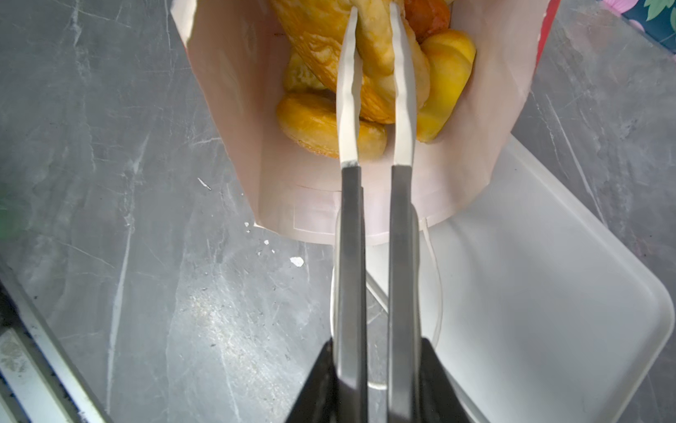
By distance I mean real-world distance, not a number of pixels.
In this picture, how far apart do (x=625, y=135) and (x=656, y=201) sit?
3.10 inches

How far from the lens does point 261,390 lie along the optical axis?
0.267 m

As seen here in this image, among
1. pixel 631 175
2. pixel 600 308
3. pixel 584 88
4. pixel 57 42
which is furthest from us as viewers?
pixel 57 42

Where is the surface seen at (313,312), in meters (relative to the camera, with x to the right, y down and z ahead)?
(-0.020, 0.089, 0.276)

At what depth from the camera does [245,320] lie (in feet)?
0.920

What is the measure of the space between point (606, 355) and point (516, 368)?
0.298ft

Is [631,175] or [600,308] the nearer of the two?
[600,308]

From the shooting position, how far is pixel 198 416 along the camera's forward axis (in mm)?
267

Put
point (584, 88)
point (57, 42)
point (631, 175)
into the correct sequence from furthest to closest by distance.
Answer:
1. point (57, 42)
2. point (584, 88)
3. point (631, 175)

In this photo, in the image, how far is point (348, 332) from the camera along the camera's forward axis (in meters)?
0.074

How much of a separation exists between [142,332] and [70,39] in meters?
0.330

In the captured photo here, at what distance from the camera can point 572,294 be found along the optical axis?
0.840 feet

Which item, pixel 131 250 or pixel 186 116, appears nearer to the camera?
pixel 131 250

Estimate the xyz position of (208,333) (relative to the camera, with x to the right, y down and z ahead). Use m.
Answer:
(-0.115, 0.104, 0.281)

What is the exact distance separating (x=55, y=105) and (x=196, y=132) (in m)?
0.156

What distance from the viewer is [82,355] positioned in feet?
0.939

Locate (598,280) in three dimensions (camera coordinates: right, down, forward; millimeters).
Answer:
(266, 67, 256)

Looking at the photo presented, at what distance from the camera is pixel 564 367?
0.245 metres

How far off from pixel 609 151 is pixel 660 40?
0.216 meters

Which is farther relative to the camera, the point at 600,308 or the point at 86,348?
the point at 86,348

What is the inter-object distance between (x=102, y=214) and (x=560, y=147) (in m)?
0.497

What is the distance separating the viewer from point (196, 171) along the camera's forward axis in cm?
31.6

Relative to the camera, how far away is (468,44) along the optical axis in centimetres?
16.6
